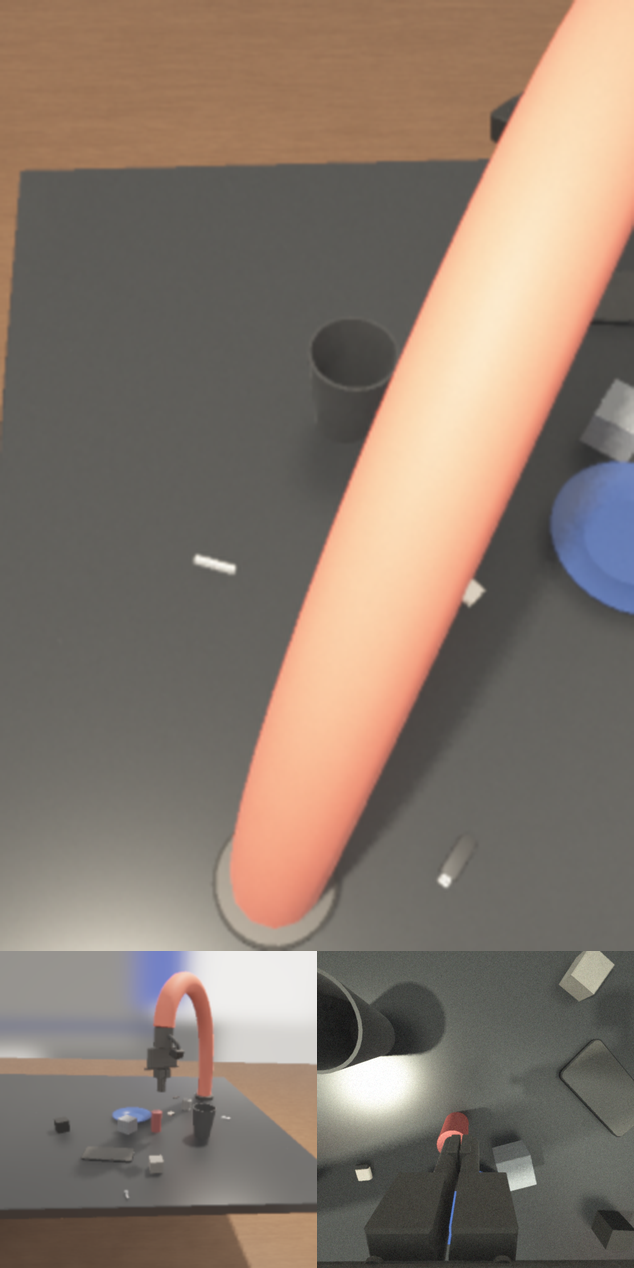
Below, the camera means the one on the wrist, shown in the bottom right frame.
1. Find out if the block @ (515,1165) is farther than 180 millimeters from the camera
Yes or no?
Yes
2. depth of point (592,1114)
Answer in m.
0.292
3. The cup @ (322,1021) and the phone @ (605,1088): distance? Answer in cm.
35.3
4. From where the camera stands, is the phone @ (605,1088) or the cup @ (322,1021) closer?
cup
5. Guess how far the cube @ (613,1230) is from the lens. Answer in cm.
30.3
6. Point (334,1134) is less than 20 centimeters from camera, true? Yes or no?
No
